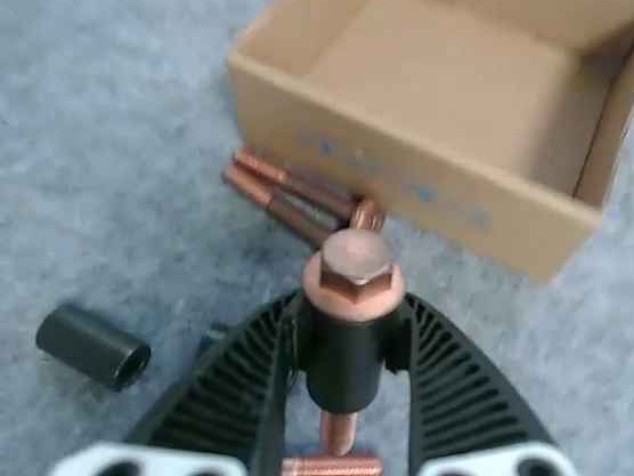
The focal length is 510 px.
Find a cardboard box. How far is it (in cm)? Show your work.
Pixel: (456, 196)
Edges: (259, 18), (624, 137)
Size in pixels = √((624 - 259)² + (137 - 18)²) = 384 px
Physical size ≈ 15.8 cm
Distance from the camera = focal length × physical size / size in pixels = 510 × 15.8 / 384 = 21.0 cm
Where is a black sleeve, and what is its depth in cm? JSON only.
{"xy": [343, 369], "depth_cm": 11.6}
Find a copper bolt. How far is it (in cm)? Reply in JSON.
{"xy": [355, 267], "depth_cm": 10.5}
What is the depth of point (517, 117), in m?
0.27
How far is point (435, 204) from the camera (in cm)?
20.7
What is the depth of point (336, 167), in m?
0.22
